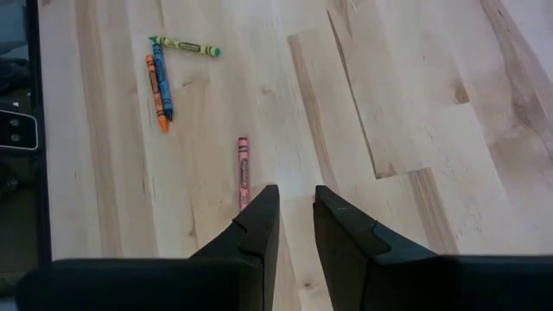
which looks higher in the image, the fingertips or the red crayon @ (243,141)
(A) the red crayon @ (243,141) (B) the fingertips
(A)
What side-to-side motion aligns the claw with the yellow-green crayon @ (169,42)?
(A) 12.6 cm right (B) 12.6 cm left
(B)
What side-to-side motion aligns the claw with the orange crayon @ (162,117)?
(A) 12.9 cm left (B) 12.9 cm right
(A)
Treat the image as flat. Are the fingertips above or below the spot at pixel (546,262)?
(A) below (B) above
(B)
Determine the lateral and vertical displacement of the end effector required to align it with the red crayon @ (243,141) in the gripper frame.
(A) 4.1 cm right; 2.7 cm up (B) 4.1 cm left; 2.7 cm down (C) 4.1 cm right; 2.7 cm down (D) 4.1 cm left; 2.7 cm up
(B)
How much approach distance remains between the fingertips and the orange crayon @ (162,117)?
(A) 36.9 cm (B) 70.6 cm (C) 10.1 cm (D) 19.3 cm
(D)
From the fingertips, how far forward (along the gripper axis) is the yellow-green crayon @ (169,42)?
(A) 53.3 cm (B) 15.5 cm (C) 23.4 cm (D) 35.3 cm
(C)
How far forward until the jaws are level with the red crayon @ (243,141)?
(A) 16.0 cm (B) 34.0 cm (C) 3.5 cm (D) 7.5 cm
(A)
